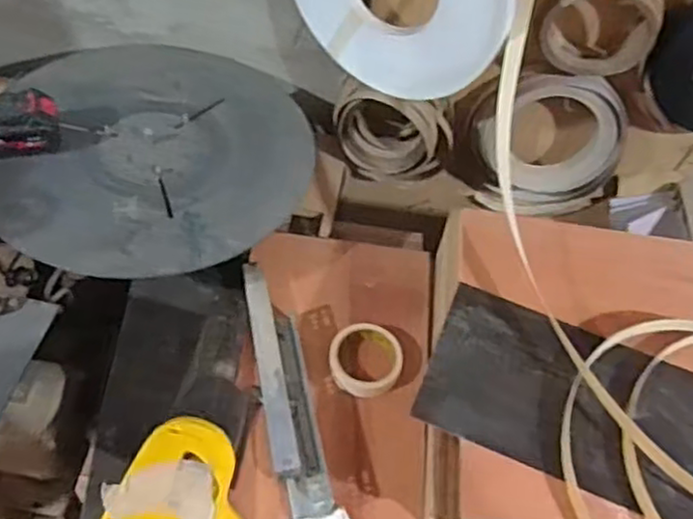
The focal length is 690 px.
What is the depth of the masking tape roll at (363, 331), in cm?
92.3
